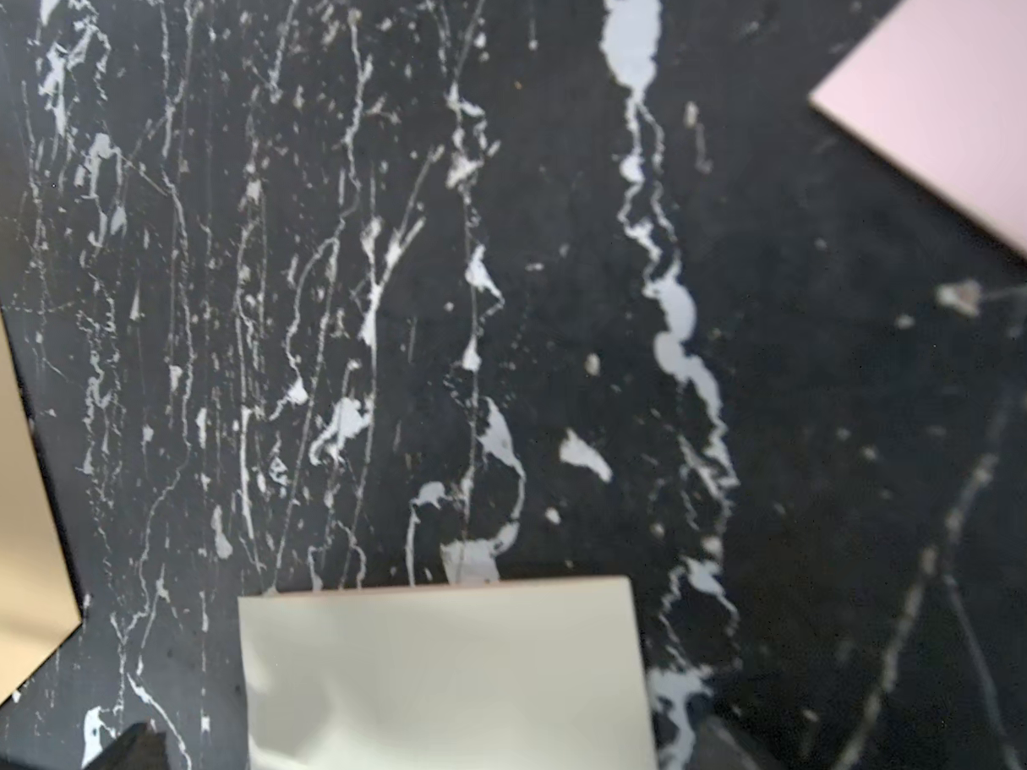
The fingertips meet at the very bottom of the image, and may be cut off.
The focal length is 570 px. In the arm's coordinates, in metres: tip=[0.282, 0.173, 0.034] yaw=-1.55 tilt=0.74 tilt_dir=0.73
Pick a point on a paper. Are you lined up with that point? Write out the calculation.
Paper: pixel (453, 733)
Where the gripper would land, going straight down: (497, 699)
Error right in the picture ≈ -0.010 m
Error up in the picture ≈ -0.009 m
Picture right, in the arm's axes = (cos(yaw), sin(yaw)) = (cos(-1.55), sin(-1.55)) = (0.021, -1.000)
Picture up, in the arm's axes = (-sin(yaw), cos(yaw)) = (1.000, 0.021)
Move = error right × picture right + error up × picture up = -0.010 × (0.021, -1.000) + (-0.009) × (1.000, 0.021) = (-0.009, 0.010) m
Goal = tip + move = (0.282, 0.173) + (-0.009, 0.010) = (0.273, 0.183) m
Distance to move = √((-0.009)² + 0.010²) = 0.013 m
Lined up (within 0.02 m)? 0.013 < 0.02, so yes
